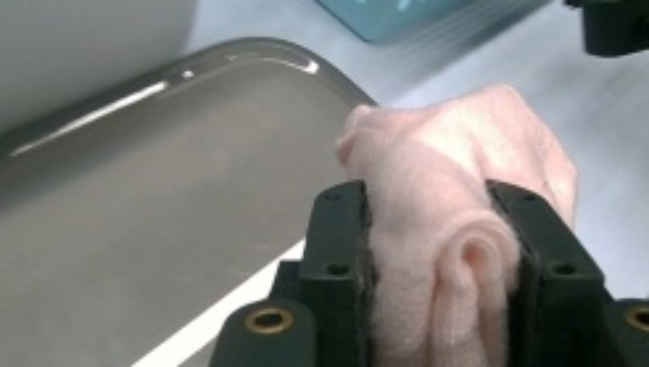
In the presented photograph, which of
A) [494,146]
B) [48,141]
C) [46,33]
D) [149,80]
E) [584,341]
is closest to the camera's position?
[584,341]

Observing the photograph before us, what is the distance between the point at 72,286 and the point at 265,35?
0.428 ft

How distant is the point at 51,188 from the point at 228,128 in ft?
0.20

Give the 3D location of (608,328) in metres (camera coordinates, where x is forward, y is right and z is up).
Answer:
(0.061, 0.032, -0.016)

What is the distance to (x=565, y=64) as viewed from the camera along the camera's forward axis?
0.945 ft

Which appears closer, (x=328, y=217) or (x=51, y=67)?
(x=328, y=217)

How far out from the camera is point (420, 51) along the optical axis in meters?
0.27

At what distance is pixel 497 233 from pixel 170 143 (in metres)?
0.14

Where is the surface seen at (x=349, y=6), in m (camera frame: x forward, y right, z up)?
(0.251, 0.011, 0.077)

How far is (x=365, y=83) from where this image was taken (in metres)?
0.24

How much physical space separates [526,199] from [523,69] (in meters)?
0.21

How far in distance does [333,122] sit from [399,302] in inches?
5.85

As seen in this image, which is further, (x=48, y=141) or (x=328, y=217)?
(x=48, y=141)

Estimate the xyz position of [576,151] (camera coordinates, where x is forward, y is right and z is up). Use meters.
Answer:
(0.250, 0.114, 0.014)

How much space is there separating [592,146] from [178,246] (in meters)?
0.19

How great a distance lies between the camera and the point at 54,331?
0.15 m

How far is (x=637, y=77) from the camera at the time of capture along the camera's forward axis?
0.976 ft

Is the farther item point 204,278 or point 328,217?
point 204,278

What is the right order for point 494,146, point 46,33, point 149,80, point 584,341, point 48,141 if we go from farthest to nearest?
point 149,80 → point 48,141 → point 46,33 → point 494,146 → point 584,341

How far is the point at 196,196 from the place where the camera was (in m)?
0.19

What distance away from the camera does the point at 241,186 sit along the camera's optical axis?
195 mm

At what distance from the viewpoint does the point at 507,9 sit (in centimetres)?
30.5

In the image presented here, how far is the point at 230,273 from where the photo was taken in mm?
175
